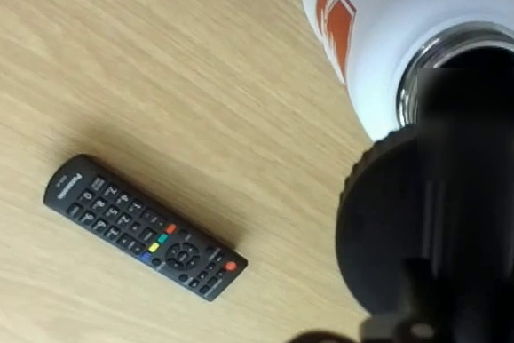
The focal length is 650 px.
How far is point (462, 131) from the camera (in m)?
0.15
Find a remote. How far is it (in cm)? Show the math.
Position in the image: (90, 195)
Endpoints: (55, 172), (232, 282)
Size in pixels = √((232 − 55)² + (282 − 172)²) = 208 px
True size ≈ 15.6 cm
Depth = focal length × true size / size in pixels = 650 × 15.6 / 208 = 48.8 cm
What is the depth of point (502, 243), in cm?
15.3
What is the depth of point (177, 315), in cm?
57.2
